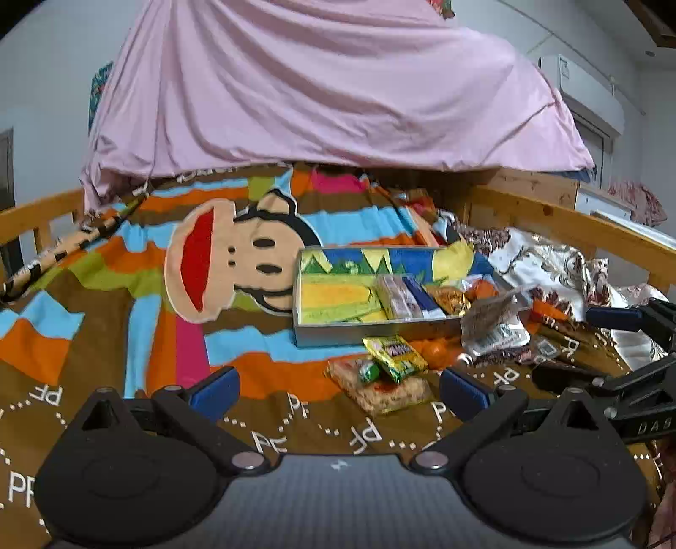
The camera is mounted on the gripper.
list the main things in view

bed with patterned cover, pink sheet, open box, assorted packets, clear wrapper, wooden rails, wall AC unit, black gripper parts

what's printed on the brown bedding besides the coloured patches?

a cartoon monkey face, white letters and dots

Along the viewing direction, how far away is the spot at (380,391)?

28.9 cm

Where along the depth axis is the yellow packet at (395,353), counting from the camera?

31.9 cm

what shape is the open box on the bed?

rectangular, shallow

